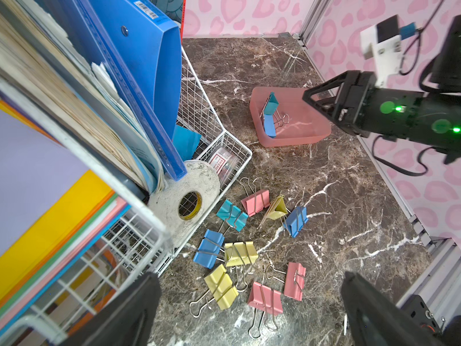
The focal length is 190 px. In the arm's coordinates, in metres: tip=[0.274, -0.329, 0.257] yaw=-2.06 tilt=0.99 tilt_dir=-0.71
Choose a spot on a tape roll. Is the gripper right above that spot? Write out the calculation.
Tape roll: at (175, 206)
Going straight down, the gripper lands at: (201, 282)
Gap right in the picture ≈ -0.052 m
Gap up in the picture ≈ 0.085 m
Picture right, in the arm's axes = (cos(yaw), sin(yaw)) = (cos(-2.06), sin(-2.06)) = (-0.470, -0.883)
Picture up, in the arm's axes = (-sin(yaw), cos(yaw)) = (0.883, -0.470)
Move = gap right × picture right + gap up × picture up = -0.052 × (-0.470, -0.883) + 0.085 × (0.883, -0.470) = (0.099, 0.006) m
Goal = tip + move = (0.274, -0.329) + (0.099, 0.006) = (0.373, -0.323) m
Distance to move = √(0.099² + 0.006²) = 0.099 m
Lined up (within 0.02 m)? 0.099 ≥ 0.02, so no
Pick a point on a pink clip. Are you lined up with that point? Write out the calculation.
Pink clip: at (261, 293)
Going straight down, the gripper lands at: (201, 282)
Gap right in the picture ≈ 0.094 m
Gap up in the picture ≈ -0.015 m
Picture right, in the arm's axes = (cos(yaw), sin(yaw)) = (cos(-2.06), sin(-2.06)) = (-0.470, -0.883)
Picture up, in the arm's axes = (-sin(yaw), cos(yaw)) = (0.883, -0.470)
Move = gap right × picture right + gap up × picture up = 0.094 × (-0.470, -0.883) + (-0.015) × (0.883, -0.470) = (-0.057, -0.076) m
Goal = tip + move = (0.274, -0.329) + (-0.057, -0.076) = (0.217, -0.405) m
Distance to move = √((-0.057)² + (-0.076)²) = 0.095 m
Lined up (within 0.02 m)? 0.095 ≥ 0.02, so no
